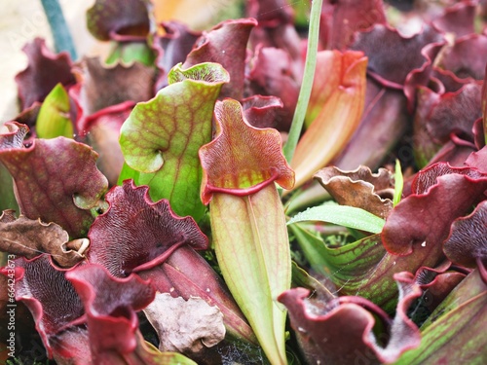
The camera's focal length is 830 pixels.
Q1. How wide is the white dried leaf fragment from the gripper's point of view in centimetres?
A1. 2.6 cm

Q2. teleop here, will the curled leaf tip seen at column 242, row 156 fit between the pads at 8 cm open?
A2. yep

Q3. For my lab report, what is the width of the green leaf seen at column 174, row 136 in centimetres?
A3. 4.3 cm

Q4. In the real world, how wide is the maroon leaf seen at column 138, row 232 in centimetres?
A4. 5.2 cm

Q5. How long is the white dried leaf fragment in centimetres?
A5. 3.9 cm

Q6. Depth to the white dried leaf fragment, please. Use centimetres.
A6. 38.5 cm

